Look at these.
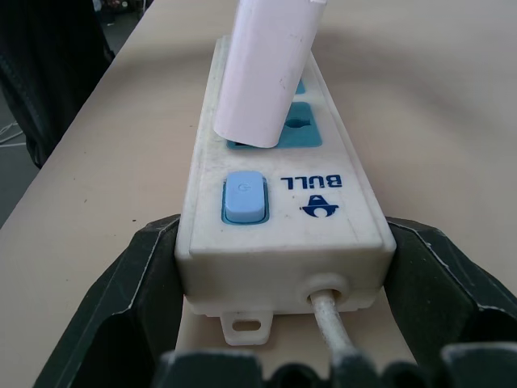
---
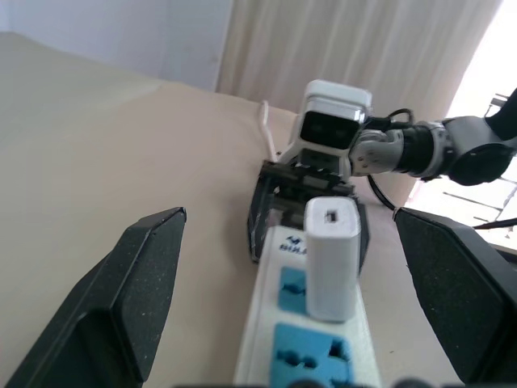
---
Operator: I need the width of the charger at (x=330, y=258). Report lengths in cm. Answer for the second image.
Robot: Just about 2.4 centimeters.
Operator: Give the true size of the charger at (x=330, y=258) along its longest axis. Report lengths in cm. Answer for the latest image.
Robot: It measures roughly 6.3 centimeters.
